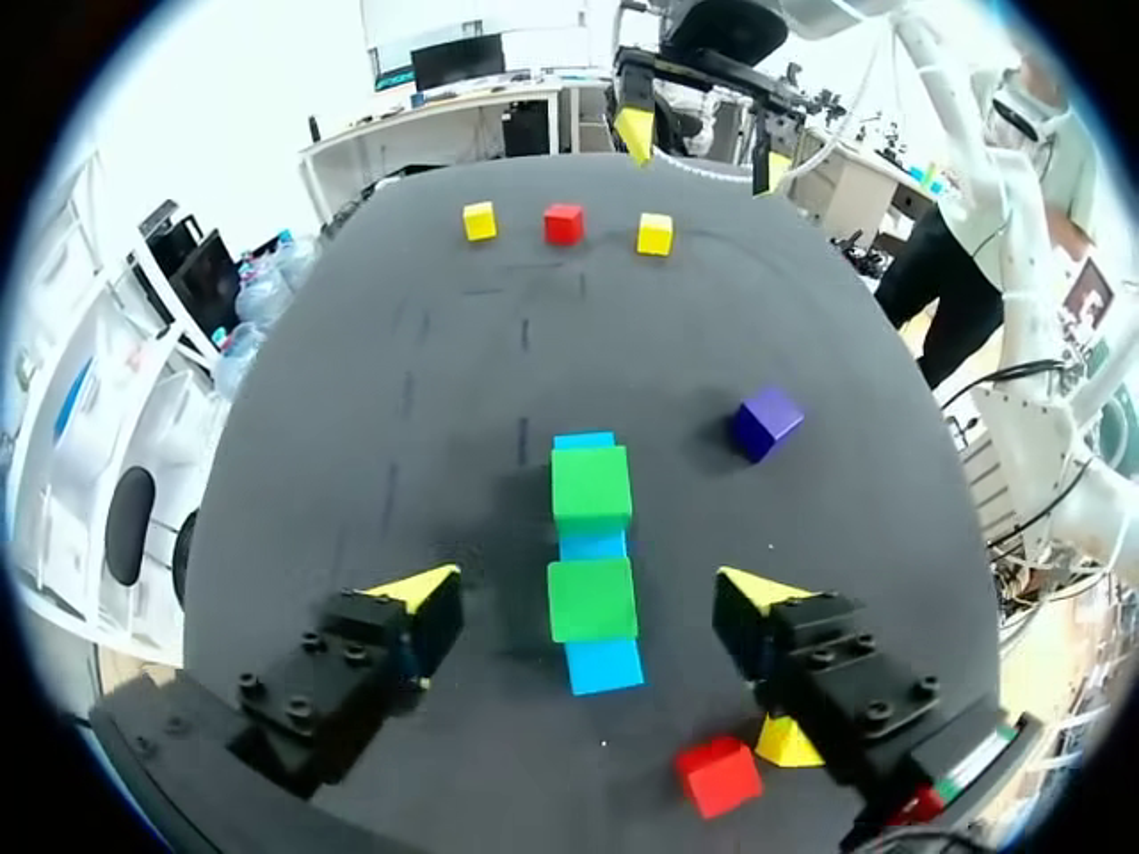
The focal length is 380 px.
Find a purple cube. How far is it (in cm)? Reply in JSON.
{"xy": [766, 418], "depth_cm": 19.6}
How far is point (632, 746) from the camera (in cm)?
13.5
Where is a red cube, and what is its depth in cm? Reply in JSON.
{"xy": [563, 217], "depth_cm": 31.3}
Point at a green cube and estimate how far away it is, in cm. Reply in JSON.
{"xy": [591, 475], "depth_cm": 14.7}
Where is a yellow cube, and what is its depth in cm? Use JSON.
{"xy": [654, 235], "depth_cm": 31.2}
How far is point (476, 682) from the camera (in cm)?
15.2
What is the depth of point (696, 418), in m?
0.232
